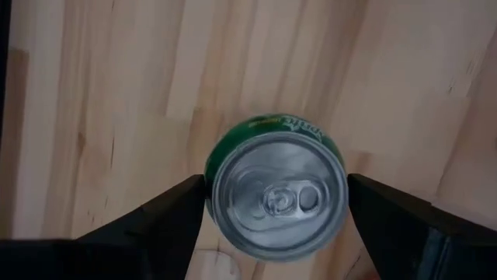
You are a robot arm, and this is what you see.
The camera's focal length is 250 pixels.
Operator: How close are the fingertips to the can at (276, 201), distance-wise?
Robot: 1.2 cm
